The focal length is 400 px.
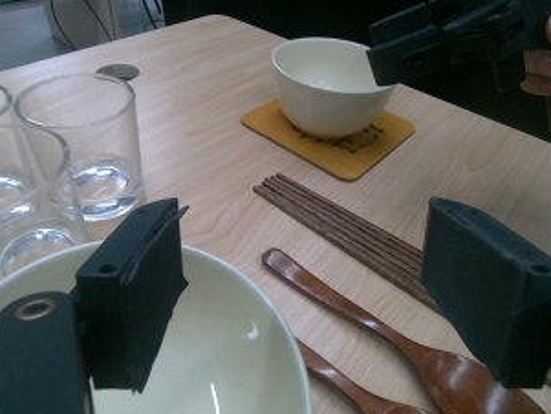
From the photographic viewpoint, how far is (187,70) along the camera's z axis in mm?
482

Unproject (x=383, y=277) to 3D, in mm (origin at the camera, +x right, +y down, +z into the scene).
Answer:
(75, 49, 279)

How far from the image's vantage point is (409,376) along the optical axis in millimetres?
230

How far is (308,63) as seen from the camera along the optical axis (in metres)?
0.42

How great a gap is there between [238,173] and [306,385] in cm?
23.6

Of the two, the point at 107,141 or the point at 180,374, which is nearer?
the point at 180,374

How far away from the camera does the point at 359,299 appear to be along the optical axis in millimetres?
264

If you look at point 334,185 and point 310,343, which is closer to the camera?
point 310,343

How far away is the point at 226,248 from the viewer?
0.931 feet

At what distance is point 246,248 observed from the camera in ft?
0.94

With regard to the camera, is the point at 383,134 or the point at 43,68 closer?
the point at 383,134

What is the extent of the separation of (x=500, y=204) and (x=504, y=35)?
0.645 feet

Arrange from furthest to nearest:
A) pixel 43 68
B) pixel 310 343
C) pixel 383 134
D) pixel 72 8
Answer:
pixel 72 8 → pixel 43 68 → pixel 383 134 → pixel 310 343

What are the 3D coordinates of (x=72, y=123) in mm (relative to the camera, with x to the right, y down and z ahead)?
(-153, -63, 292)

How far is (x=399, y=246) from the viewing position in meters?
0.30

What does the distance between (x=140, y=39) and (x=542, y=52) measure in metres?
0.48

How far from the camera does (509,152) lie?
417mm

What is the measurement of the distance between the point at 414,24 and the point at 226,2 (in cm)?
122.1

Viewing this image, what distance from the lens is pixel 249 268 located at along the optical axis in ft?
0.90

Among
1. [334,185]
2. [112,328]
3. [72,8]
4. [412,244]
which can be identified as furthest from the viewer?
[72,8]

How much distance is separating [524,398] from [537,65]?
0.19 metres

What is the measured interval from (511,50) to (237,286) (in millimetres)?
178

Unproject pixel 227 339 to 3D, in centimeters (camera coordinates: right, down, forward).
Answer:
(-2.1, 5.8, 17.3)
